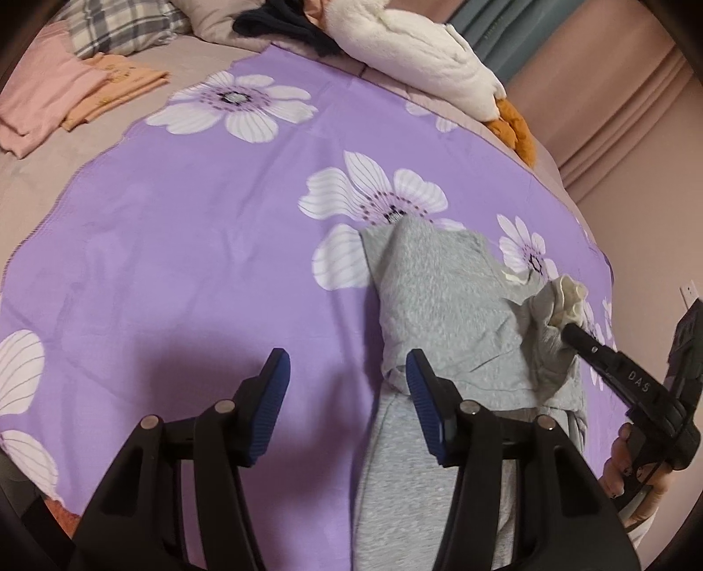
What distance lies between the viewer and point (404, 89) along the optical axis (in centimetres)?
46.9

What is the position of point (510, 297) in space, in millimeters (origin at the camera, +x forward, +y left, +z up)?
(316, -210, -14)

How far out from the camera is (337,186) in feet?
0.87

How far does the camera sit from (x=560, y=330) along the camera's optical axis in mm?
191

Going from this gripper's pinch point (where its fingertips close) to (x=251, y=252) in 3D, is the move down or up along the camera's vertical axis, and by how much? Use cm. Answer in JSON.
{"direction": "up", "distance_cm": 6.1}

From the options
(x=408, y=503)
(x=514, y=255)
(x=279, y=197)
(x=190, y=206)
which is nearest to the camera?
(x=408, y=503)

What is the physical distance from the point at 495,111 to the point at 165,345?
86.3 cm

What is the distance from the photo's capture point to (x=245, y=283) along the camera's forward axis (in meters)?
0.18

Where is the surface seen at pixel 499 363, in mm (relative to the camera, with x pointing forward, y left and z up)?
(215, -135, -71)

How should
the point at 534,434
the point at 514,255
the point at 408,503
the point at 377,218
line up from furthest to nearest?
1. the point at 514,255
2. the point at 377,218
3. the point at 408,503
4. the point at 534,434

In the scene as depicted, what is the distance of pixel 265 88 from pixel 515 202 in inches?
22.03

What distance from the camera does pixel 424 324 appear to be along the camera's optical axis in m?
0.19

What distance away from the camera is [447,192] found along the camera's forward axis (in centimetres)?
38.6

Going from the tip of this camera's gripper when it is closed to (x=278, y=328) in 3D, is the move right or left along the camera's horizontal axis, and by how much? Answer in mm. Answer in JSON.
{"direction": "left", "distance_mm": 49}

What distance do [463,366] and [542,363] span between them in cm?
10.0

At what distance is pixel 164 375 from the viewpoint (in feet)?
0.41

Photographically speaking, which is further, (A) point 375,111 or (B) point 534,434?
(A) point 375,111

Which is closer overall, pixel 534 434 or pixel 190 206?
pixel 534 434

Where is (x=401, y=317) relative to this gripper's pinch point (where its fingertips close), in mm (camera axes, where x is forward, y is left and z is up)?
(53, -34, 14)

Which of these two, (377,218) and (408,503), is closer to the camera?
(408,503)

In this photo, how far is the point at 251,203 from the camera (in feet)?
0.70

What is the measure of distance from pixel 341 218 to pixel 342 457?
0.20m

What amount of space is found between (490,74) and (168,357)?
0.84m

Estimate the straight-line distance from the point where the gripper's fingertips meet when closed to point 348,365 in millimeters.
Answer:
56

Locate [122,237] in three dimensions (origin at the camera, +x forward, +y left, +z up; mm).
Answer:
(145, 173, 37)

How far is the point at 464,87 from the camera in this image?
1.474 feet

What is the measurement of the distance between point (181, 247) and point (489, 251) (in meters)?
0.38
